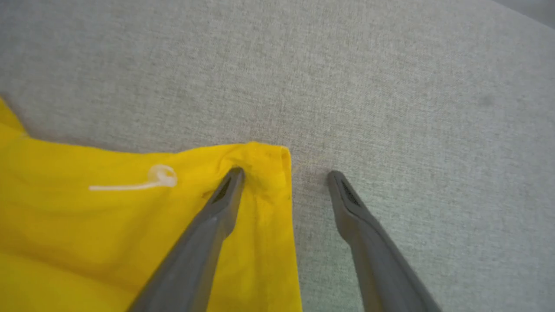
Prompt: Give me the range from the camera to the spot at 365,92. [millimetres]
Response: 109 mm

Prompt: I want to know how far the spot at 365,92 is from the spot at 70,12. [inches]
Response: 6.0 in

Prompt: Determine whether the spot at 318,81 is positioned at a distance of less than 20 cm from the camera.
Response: yes

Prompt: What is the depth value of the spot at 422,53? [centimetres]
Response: 11.9 cm

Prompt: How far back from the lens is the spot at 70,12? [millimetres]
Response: 99 mm

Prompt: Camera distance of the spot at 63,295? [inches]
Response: 3.1 in

